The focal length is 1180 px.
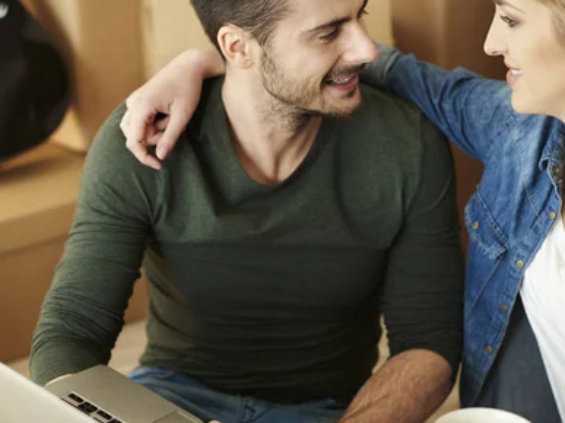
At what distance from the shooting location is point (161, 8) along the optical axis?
7.00ft

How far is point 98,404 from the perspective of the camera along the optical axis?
132cm

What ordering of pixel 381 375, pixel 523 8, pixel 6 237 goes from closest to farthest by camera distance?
pixel 523 8 → pixel 381 375 → pixel 6 237

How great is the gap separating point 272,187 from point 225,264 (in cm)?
12

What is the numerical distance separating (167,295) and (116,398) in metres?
0.34

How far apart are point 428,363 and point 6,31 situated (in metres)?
1.25

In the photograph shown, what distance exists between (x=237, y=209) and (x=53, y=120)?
3.15 feet

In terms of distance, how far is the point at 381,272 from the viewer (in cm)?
159

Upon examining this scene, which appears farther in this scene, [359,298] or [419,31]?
[419,31]

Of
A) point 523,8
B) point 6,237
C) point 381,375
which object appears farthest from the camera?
point 6,237

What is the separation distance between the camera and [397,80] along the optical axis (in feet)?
5.30

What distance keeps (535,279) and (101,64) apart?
4.26 ft

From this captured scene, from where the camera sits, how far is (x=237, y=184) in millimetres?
1542

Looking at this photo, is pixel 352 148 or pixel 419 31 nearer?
pixel 352 148

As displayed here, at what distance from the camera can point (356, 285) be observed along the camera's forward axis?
1.57 metres

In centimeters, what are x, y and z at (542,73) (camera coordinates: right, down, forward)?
(29, -15, 130)

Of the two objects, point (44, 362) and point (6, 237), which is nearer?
point (44, 362)

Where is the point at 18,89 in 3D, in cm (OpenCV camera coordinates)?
(-52, -24, 235)

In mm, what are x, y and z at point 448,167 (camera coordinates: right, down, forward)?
(220, -59, 1555)

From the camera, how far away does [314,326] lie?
161cm

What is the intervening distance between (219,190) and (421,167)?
266mm

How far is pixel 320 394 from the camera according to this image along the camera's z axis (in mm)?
1657

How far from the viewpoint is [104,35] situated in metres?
2.44
